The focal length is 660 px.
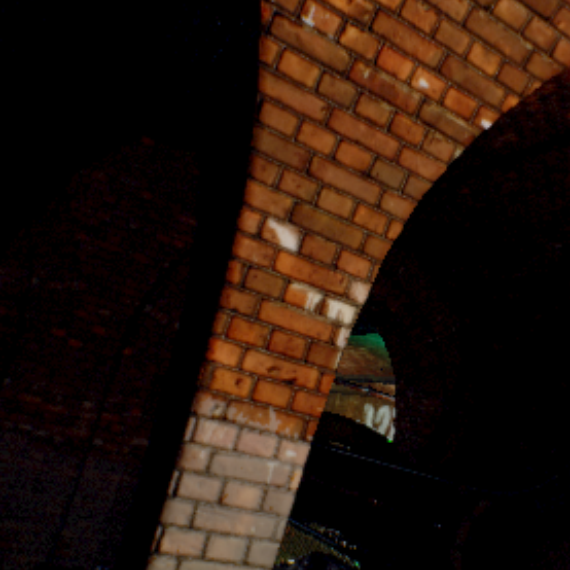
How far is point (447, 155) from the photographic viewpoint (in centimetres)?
258

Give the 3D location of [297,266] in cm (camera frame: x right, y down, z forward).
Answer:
(7, -7, 246)

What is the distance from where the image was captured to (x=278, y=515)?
2.40 m

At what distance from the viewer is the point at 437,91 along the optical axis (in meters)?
2.49

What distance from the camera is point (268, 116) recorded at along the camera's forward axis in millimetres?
2374

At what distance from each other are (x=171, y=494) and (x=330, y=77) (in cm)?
155

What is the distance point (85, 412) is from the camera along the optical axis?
6.84m

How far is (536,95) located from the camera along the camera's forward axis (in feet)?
12.5

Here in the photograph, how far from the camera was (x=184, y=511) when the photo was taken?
2.28m

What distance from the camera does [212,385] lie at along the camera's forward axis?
234cm

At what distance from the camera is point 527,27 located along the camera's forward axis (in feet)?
8.01

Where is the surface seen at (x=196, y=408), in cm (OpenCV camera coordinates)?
(-28, 43, 232)

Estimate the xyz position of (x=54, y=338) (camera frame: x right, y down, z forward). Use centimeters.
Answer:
(-209, 52, 671)
